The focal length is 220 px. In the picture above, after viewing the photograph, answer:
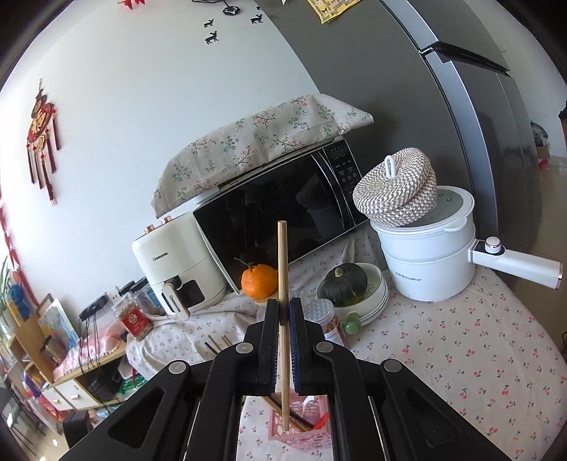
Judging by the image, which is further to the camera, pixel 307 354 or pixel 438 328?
pixel 438 328

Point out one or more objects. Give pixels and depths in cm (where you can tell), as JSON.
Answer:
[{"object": "holder", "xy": [301, 434], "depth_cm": 18.7}, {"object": "wooden chopstick", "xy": [282, 255]}]

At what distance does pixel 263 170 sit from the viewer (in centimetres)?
50.7

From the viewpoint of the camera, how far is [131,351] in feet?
1.838

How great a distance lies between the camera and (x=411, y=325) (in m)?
0.357

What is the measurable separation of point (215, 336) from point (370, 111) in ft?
2.757

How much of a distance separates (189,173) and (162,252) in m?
0.245

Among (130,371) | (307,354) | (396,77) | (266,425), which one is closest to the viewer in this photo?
(307,354)

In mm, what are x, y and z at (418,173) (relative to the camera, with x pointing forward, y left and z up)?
(281, -209, 118)

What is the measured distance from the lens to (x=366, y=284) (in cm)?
43.0

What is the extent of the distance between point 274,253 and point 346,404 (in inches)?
20.44

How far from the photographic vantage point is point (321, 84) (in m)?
0.700

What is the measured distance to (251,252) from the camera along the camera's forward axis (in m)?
0.548

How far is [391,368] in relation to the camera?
0.206ft

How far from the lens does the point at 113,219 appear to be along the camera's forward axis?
0.726 metres

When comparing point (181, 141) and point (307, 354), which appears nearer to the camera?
point (307, 354)

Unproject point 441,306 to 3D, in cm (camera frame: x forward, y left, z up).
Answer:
(35.0, -31.6, -11.6)

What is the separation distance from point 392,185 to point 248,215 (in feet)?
1.095
